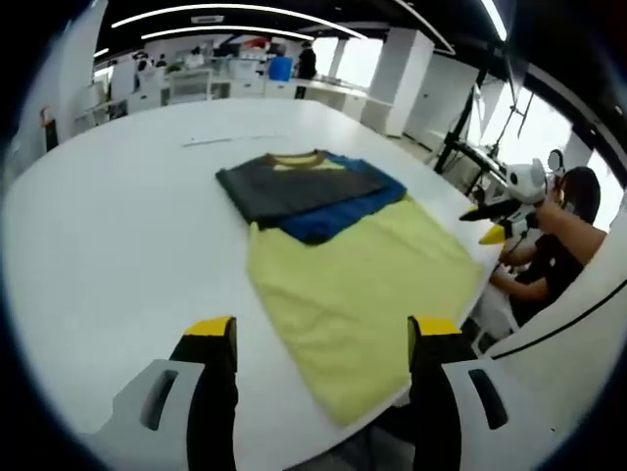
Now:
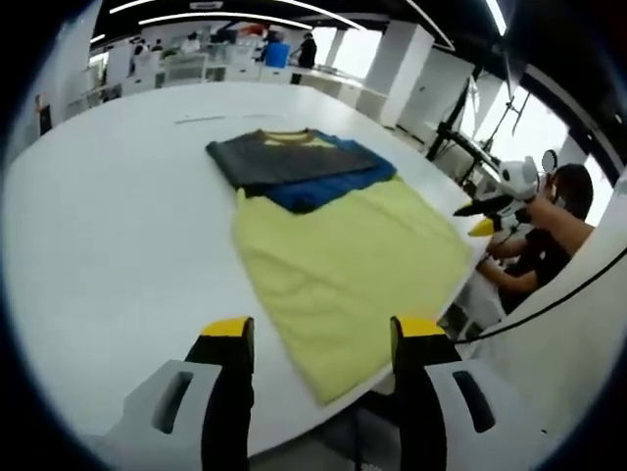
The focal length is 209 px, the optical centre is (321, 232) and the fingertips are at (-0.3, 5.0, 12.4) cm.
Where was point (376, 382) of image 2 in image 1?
[394, 399]
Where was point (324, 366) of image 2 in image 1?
[341, 393]
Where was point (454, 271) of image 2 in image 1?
[464, 291]
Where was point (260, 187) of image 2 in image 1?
[272, 219]
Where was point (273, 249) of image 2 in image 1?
[288, 285]
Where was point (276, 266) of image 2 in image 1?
[292, 302]
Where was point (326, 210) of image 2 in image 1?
[338, 239]
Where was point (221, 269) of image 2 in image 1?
[233, 302]
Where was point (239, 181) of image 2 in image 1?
[251, 213]
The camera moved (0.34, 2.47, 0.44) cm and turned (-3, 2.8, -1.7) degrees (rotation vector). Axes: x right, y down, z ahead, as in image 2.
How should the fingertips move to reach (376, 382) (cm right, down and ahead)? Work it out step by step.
Match in image 1: (394, 399)
Lens distortion: too large to triangulate
Depth ≈ 14.2 cm
Right of the camera ≈ 4.8 cm
Down from the camera ≈ 13.0 cm
From the fingertips = (right, down, depth) - fingertips = (4.8, 13.0, 14.2) - (-0.3, 5.0, 12.4) = (5.1, 8.0, 1.8) cm
Would the fingertips close on that exact spot? no
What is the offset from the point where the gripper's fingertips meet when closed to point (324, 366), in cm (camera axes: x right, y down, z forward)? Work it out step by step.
Match in image 1: (341, 393)
Lens distortion: too large to triangulate
Depth ≈ 14.3 cm
Right of the camera ≈ 0.2 cm
Down from the camera ≈ 10.8 cm
From the fingertips = (right, down, depth) - fingertips = (0.2, 10.8, 14.3) - (-0.3, 5.0, 12.4) = (0.5, 5.8, 1.9) cm
Would the fingertips close on that exact spot? no
